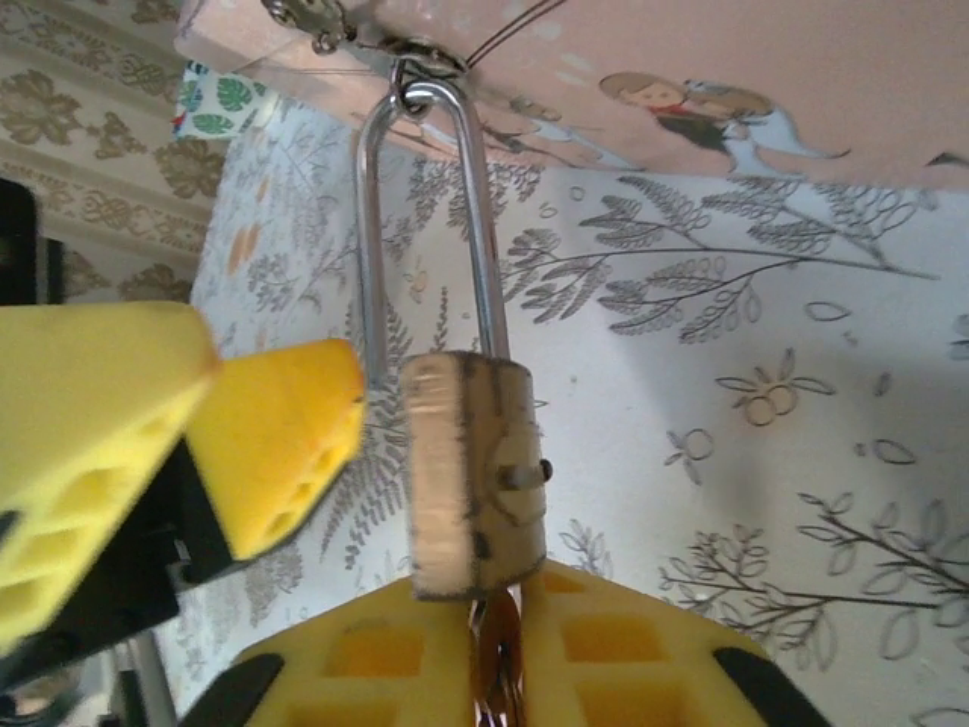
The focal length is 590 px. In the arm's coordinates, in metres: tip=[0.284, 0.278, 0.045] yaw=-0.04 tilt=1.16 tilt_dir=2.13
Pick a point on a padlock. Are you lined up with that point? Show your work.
Padlock: pixel (471, 470)
Going straight down, the gripper lands at: (628, 592)
Gap right in the picture ≈ 0.024 m, ignoring height (the point only appears left of the landing spot because of the viewpoint)
Gap up in the picture ≈ 0.011 m
Picture right, in the arm's axes = (cos(yaw), sin(yaw)) = (cos(-0.04), sin(-0.04)) = (0.999, -0.040)
Picture up, in the arm's axes = (-sin(yaw), cos(yaw)) = (0.040, 0.999)
Move = gap right × picture right + gap up × picture up = 0.024 × (0.999, -0.040) + 0.011 × (0.040, 0.999) = (0.024, 0.010) m
New position = tip + move = (0.284, 0.278) + (0.024, 0.010) = (0.308, 0.288) m
Length of the move = √(0.024² + 0.010²) = 0.026 m
Lined up (within 0.02 m)? 0.026 ≥ 0.02, so no
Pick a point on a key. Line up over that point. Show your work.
Key: pixel (497, 676)
Going straight down, the gripper lands at: (628, 592)
Gap right in the picture ≈ 0.007 m, ignoring height (the point only appears left of the landing spot because of the viewpoint)
Gap up in the picture ≈ -0.012 m
Picture right, in the arm's axes = (cos(yaw), sin(yaw)) = (cos(-0.04), sin(-0.04)) = (0.999, -0.040)
Picture up, in the arm's axes = (-sin(yaw), cos(yaw)) = (0.040, 0.999)
Move = gap right × picture right + gap up × picture up = 0.007 × (0.999, -0.040) + (-0.012) × (0.040, 0.999) = (0.007, -0.012) m
New position = tip + move = (0.284, 0.278) + (0.007, -0.012) = (0.291, 0.266) m
Length of the move = √(0.007² + (-0.012)²) = 0.014 m
Lined up to begin with (within 0.02 m)? 0.014 < 0.02, so yes
